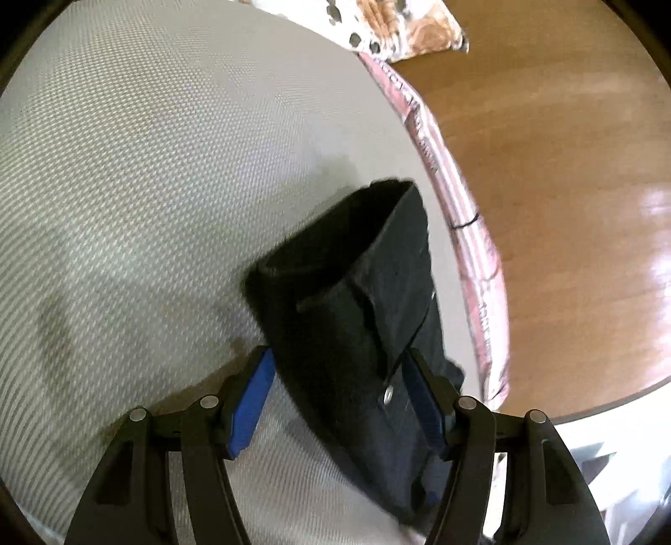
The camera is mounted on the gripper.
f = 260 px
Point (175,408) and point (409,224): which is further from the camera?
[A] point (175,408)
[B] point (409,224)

[B] point (409,224)

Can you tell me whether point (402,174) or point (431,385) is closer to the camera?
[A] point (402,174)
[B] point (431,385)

[B] point (431,385)

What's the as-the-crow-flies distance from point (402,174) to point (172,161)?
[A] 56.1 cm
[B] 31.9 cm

[B] 31.9 cm

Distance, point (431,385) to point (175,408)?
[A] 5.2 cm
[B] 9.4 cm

[B] 9.4 cm

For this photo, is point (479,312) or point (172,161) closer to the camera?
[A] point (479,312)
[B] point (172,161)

[B] point (172,161)

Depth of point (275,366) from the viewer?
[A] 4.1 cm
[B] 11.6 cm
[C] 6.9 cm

[B] 11.6 cm

